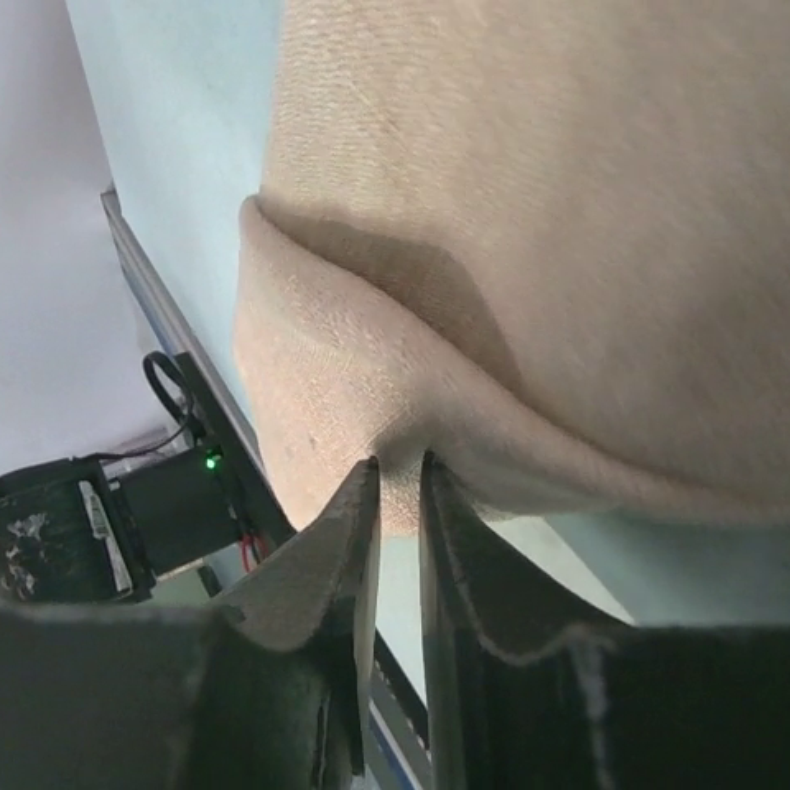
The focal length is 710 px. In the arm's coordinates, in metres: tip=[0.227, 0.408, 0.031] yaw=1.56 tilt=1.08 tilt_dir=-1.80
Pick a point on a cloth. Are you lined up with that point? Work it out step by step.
Cloth: pixel (669, 246)
Spot straight below the gripper: (465, 449)
Offset right in the image ≈ 0.037 m
Offset up in the image ≈ 0.067 m
Image right, in the arm's axes = (cos(yaw), sin(yaw)) = (cos(1.56), sin(1.56)) = (0.011, 1.000)
Image up, in the arm's axes = (-sin(yaw), cos(yaw)) = (-1.000, 0.011)
Move = offset right * image right + offset up * image up = 0.037 * (0.011, 1.000) + 0.067 * (-1.000, 0.011) = (-0.067, 0.038) m
Target = tip + move = (0.227, 0.408) + (-0.067, 0.038) = (0.160, 0.446) m
Length of the move = sqrt((-0.067)^2 + 0.038^2) = 0.077 m
Lined up (within 0.02 m)? 0.077 >= 0.02, so no
